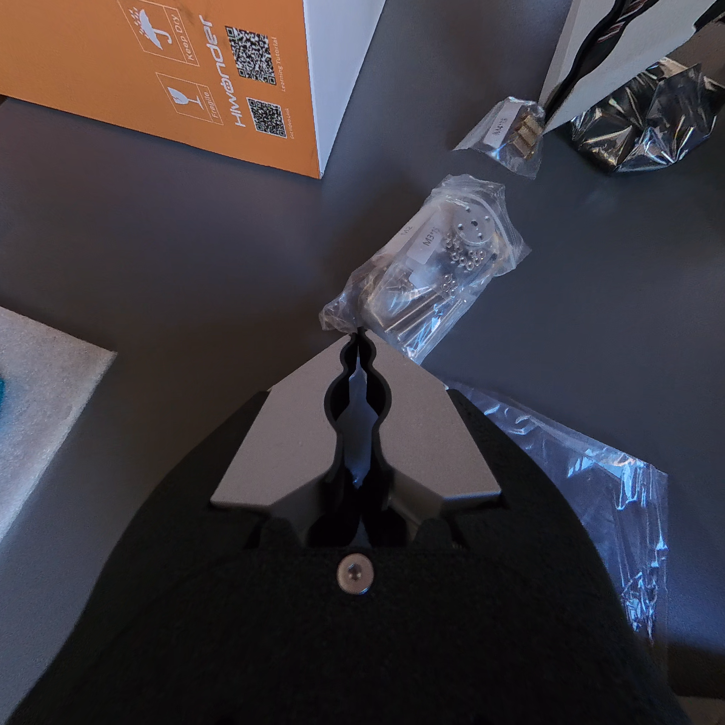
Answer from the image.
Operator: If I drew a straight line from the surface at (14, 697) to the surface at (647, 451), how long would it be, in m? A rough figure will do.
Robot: 0.29m.
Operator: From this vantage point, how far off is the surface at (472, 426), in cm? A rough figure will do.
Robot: 8cm.
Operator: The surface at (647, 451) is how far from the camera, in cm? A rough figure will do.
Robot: 15cm.
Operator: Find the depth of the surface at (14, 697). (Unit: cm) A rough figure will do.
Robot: 12cm.
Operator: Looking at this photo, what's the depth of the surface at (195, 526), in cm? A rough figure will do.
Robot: 6cm.
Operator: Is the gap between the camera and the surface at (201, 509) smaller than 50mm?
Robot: No.
